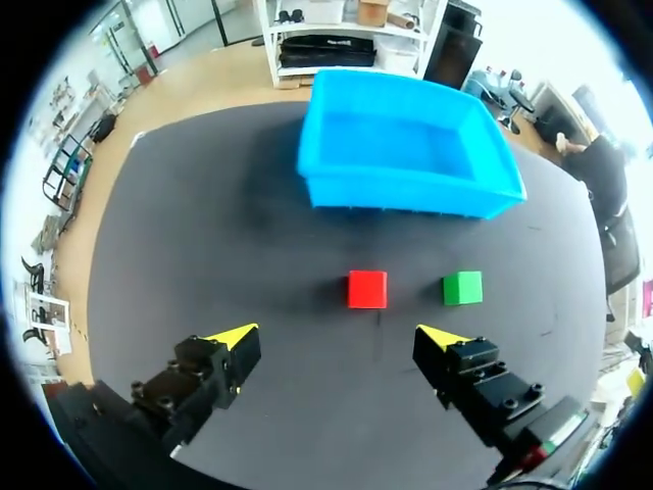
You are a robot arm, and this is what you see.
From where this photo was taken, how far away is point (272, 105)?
~26.9 centimeters
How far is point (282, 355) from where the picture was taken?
~17.8 centimeters
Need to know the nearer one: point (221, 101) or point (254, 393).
point (254, 393)
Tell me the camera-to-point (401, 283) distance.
~19.7 centimeters
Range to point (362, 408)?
~16.3 centimeters
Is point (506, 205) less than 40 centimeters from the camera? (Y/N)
Y
